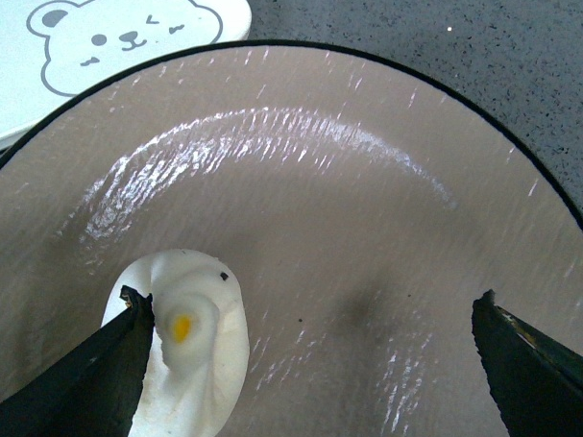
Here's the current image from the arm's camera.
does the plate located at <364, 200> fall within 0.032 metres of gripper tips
No.
